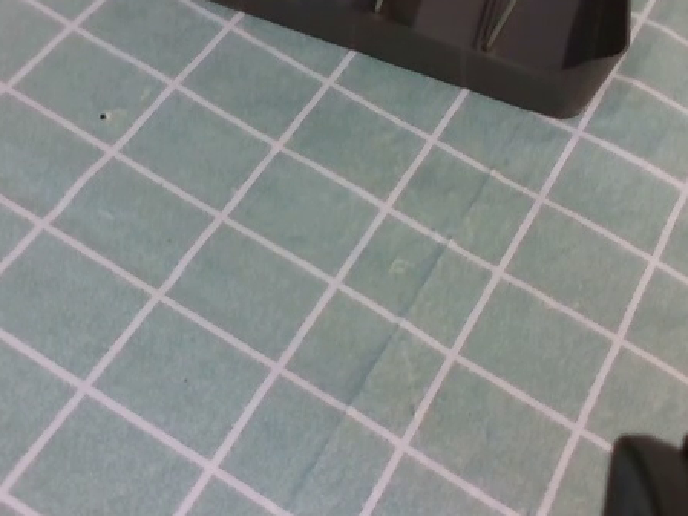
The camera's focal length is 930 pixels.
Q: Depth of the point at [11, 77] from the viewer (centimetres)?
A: ~34.4 centimetres.
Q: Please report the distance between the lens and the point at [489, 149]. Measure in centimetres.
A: ~37.2 centimetres.
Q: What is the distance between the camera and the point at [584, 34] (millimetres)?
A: ~410 millimetres.
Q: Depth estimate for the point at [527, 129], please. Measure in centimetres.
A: ~38.1 centimetres.
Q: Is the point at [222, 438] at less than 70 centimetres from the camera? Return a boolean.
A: True
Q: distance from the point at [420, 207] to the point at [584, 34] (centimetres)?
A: ~12.3 centimetres.
